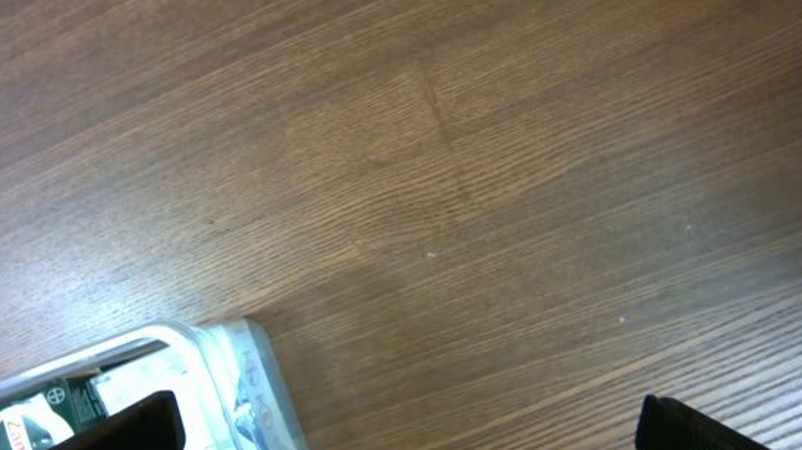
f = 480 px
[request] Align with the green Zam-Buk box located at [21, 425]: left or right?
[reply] left
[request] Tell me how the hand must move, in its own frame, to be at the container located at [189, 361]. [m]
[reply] 0.100 meters left, 0.060 meters down, 0.091 meters forward
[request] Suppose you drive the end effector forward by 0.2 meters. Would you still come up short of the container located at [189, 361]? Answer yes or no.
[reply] no
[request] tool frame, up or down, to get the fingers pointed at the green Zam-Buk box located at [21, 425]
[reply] down
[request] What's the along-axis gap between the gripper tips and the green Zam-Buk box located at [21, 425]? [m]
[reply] around 0.107 meters
